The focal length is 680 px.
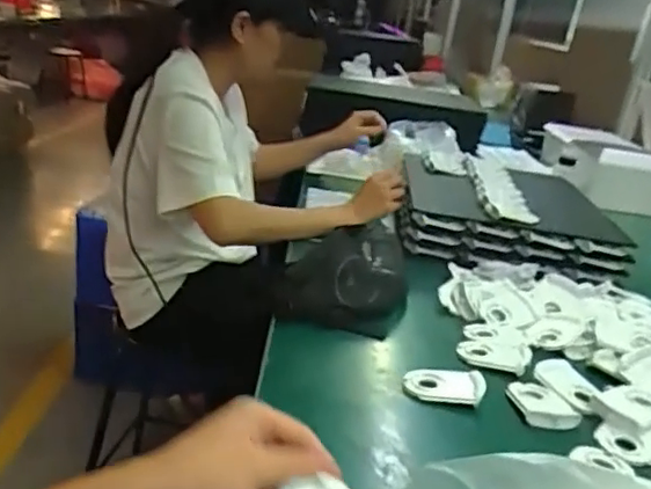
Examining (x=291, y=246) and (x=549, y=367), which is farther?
(x=291, y=246)

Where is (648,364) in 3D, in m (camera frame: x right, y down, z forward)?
(0.389, 0.146, 0.839)

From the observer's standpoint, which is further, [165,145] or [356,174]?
[356,174]

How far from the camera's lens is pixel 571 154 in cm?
186.1

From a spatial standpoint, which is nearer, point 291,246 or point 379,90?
point 291,246

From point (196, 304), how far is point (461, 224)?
51.4cm

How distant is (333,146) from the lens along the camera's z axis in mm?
1670

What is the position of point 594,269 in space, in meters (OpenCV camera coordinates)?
(0.465, 0.044, 1.206)

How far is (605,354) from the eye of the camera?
88.2cm

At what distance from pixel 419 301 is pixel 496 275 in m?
0.128

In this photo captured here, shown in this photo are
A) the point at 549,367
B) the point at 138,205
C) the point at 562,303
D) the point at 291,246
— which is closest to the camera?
the point at 549,367

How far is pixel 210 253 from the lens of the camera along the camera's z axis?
1318mm

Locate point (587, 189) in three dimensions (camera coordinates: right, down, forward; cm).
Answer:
(69.9, -14.5, 187.2)

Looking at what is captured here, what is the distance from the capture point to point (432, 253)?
1211 millimetres

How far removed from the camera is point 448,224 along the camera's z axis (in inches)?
47.49

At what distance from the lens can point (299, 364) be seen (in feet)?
2.589

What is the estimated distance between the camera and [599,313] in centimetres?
97.1

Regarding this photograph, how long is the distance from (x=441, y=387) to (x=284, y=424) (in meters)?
0.330

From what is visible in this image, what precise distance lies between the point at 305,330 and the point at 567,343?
1.129 ft

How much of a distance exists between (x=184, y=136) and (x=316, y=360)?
23.22 inches

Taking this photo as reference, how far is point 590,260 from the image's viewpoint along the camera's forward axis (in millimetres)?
1192

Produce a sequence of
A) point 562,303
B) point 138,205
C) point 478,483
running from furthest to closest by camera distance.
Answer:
point 138,205 > point 562,303 > point 478,483

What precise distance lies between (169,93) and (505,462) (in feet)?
3.058
